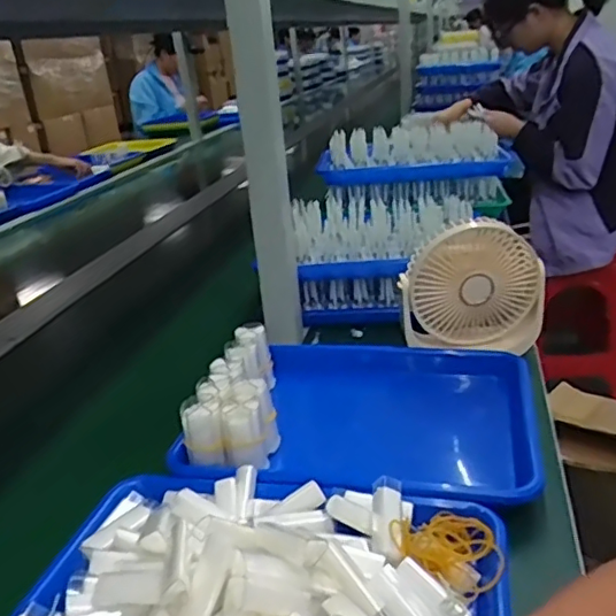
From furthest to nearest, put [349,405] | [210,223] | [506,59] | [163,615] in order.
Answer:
1. [210,223]
2. [506,59]
3. [349,405]
4. [163,615]

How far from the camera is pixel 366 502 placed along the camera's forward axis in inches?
19.45

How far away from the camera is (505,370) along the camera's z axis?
69.5cm

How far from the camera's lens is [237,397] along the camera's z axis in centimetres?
58.7

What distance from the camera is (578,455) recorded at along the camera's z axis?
0.91 m

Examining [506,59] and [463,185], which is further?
[506,59]

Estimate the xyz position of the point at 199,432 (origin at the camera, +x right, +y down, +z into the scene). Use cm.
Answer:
(-9.6, 11.1, 56.6)

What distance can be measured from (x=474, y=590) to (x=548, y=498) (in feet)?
0.39

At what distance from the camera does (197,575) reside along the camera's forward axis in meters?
0.42

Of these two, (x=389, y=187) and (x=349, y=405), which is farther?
(x=389, y=187)

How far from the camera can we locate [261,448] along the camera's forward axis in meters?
0.57

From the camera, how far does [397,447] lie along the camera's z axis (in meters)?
0.78

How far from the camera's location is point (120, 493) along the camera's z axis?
1.802 ft

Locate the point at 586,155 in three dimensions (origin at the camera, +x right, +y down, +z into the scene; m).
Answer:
(0.635, -0.347, 1.456)

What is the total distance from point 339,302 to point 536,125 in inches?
36.36

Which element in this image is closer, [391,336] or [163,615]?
[163,615]

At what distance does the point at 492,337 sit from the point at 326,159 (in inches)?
18.58

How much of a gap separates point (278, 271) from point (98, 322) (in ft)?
5.54

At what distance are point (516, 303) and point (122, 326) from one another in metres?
1.79

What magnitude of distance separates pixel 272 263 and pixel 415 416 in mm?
249

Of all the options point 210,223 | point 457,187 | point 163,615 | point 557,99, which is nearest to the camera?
point 163,615

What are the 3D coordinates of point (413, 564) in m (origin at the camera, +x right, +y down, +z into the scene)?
(0.072, 0.176, 0.437)

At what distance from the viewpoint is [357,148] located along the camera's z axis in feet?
3.60
